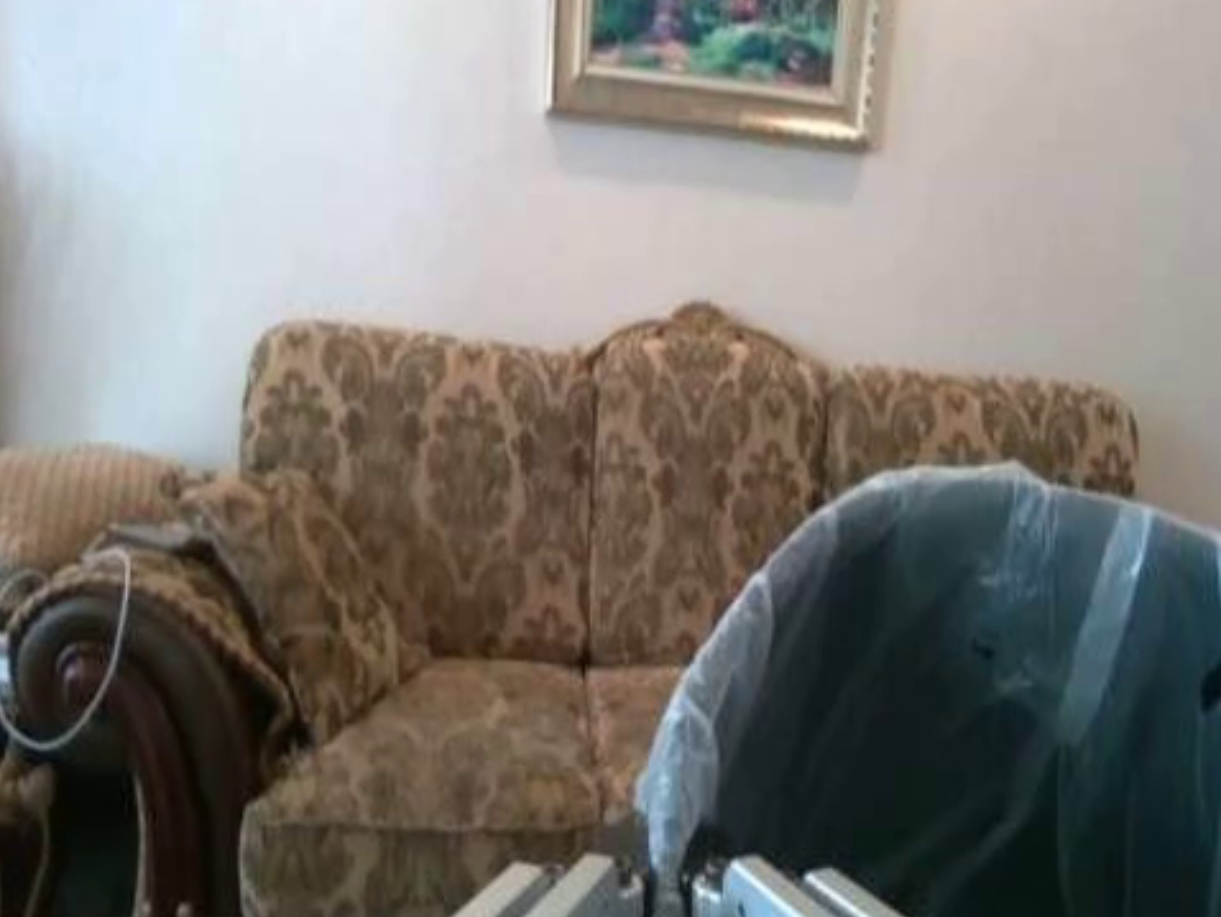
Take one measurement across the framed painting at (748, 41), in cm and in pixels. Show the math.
Physical size ~ 80.5 cm
Opposite edges: (552, 31), (878, 49)
Size in pixels = sqrt((878 - 552)**2 + (49 - 31)**2) = 326 px
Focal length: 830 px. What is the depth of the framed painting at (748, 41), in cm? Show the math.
Distance = focal length * physical size / size in pixels = 830 * 80.5 / 326 = 205.0 cm
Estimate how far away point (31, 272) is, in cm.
194.1
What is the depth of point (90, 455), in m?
1.730
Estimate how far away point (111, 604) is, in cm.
117.5
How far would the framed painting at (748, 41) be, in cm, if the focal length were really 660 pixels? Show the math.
Distance = focal length * physical size / size in pixels = 660 * 80.5 / 326 = 163.0 cm
